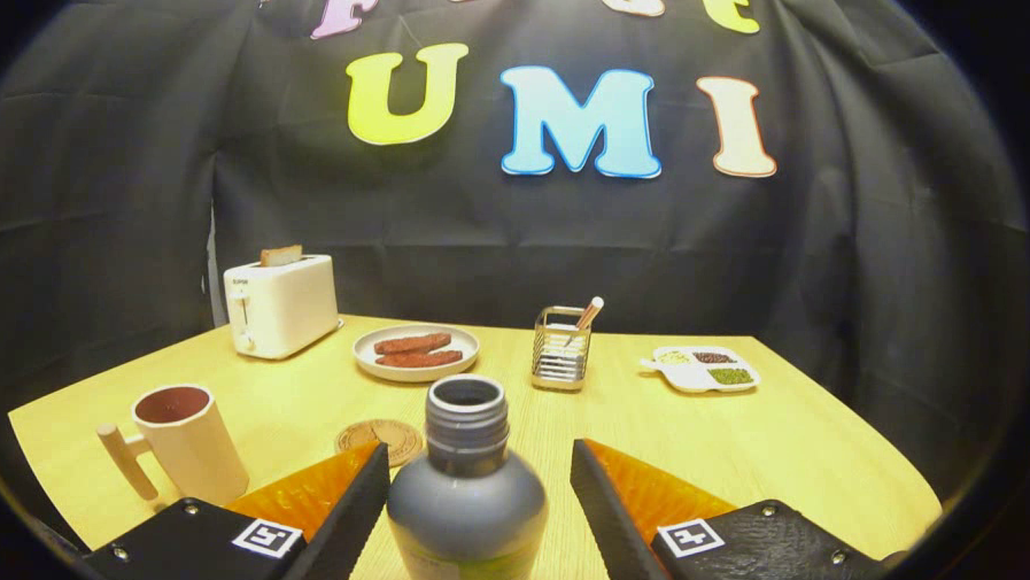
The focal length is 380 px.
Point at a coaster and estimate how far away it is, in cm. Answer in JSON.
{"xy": [395, 432], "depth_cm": 34.2}
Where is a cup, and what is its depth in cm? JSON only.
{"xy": [176, 412], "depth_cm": 22.0}
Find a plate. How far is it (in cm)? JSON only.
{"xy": [461, 340], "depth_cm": 56.1}
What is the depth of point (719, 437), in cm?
29.8
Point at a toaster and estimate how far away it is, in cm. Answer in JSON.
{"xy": [283, 298], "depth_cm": 52.7}
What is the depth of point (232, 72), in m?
0.784
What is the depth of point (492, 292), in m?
0.744
